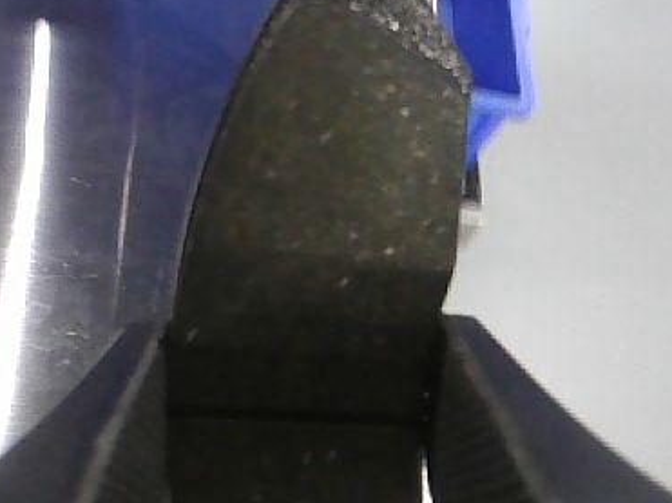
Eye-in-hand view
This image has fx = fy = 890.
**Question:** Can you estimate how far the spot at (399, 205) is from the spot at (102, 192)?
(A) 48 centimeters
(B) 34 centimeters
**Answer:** (B)

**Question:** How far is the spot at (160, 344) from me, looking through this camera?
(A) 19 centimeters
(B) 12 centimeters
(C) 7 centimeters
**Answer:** (B)

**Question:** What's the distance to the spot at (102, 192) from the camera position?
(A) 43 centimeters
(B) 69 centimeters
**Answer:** (A)

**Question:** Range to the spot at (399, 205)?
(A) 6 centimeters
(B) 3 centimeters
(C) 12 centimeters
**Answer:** (C)

